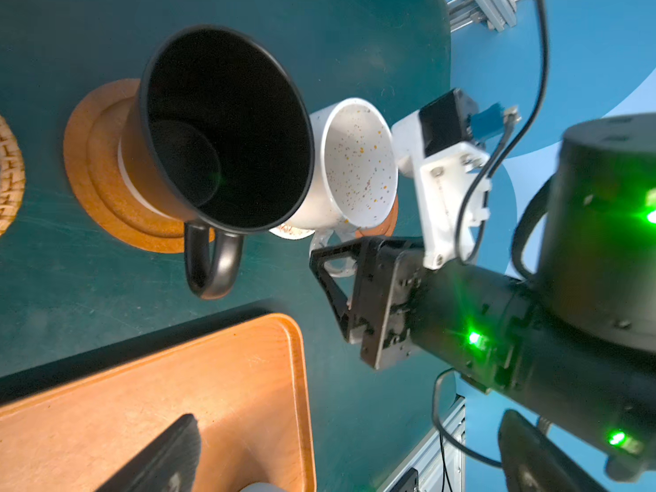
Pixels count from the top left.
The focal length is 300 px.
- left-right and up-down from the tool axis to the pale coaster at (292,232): left: 52 mm; down: 29 mm
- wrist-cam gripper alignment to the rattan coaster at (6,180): left: 179 mm; up: 49 mm
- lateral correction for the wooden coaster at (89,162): left: 154 mm
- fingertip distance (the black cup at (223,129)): 198 mm
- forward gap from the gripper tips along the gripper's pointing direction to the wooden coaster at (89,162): 123 mm
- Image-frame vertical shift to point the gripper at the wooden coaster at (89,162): up
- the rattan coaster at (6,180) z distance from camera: 158 mm
